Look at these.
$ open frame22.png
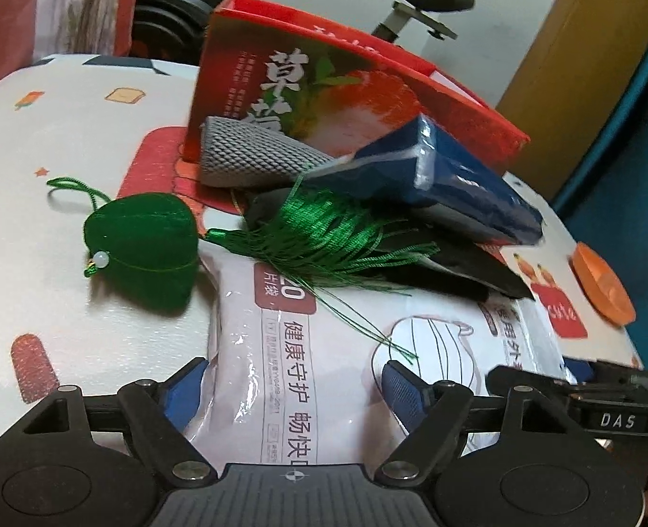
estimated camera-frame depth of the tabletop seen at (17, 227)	148 mm.
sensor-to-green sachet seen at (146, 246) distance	134 mm.
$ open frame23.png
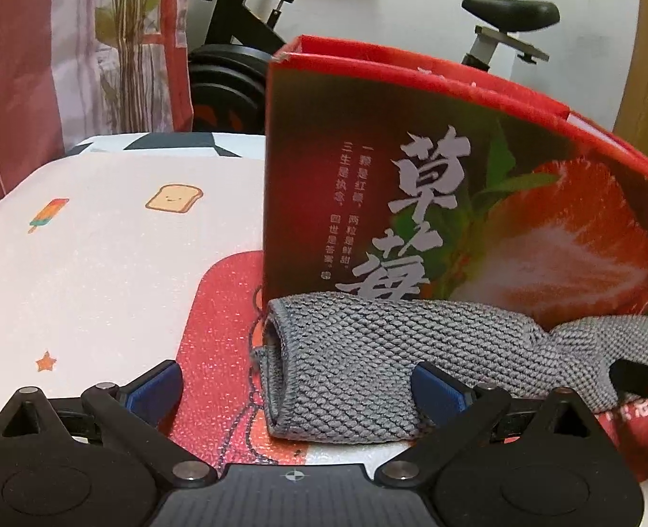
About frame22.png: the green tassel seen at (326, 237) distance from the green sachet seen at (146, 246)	81 mm.
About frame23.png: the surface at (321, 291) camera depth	161 mm.
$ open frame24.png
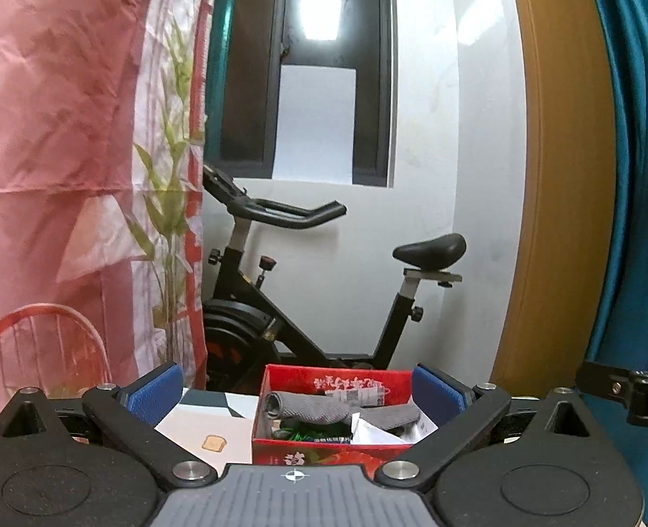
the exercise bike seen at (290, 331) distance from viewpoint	1195 mm.
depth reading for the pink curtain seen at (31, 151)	307 mm.
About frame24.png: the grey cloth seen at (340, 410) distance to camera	565 mm.
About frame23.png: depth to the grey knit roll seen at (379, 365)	136 mm.
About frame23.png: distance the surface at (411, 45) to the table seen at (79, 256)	1085 mm.
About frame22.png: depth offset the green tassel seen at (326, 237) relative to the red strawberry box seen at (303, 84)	-61 mm.
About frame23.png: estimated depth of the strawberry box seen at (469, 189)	128 mm.
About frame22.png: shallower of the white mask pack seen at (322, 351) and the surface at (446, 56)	The white mask pack seen at (322, 351).
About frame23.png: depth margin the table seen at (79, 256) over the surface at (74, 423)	127 mm.
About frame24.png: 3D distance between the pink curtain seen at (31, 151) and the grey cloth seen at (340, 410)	608 mm.
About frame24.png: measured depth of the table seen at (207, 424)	631 mm.
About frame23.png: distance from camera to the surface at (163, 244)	223 mm.
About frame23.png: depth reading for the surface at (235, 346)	168 mm.
